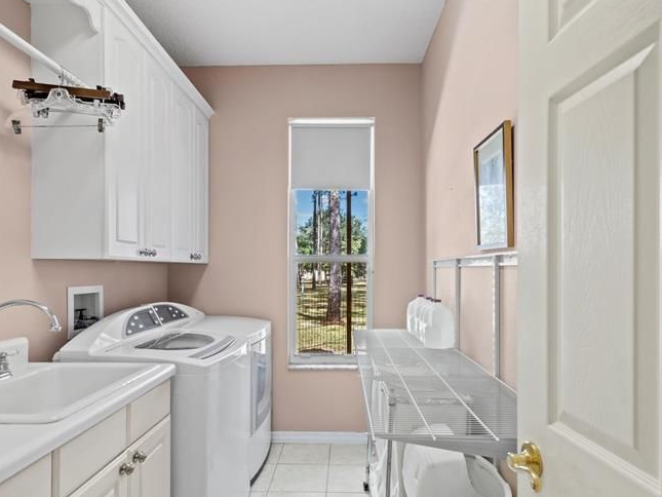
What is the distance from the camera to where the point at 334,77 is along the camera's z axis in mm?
3246

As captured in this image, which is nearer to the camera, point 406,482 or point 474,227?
point 406,482

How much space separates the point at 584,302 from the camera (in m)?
0.69

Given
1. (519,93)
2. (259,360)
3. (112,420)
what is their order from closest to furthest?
1. (519,93)
2. (112,420)
3. (259,360)

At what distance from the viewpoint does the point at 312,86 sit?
325 cm

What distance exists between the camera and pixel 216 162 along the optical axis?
10.6 feet

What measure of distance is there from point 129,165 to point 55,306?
0.73 m

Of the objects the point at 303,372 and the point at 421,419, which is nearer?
the point at 421,419

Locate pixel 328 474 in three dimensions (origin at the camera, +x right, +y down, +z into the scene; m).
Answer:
(-0.01, 1.41, 2.67)

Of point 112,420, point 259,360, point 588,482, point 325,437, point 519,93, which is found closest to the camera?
point 588,482

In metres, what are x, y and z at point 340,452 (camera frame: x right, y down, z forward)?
(0.06, 1.42, 3.00)

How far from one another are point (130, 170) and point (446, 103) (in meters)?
1.67

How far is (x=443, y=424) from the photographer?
1.12m

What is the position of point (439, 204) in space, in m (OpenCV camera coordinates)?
(0.65, -0.26, 2.59)

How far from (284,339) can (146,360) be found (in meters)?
1.45

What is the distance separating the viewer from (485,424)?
115 centimetres

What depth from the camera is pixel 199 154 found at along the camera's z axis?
3047 mm

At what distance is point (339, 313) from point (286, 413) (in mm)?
828

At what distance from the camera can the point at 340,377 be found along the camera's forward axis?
3.21m

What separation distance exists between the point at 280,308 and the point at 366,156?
4.31ft

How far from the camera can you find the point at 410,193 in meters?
3.23

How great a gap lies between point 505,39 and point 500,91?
171 millimetres
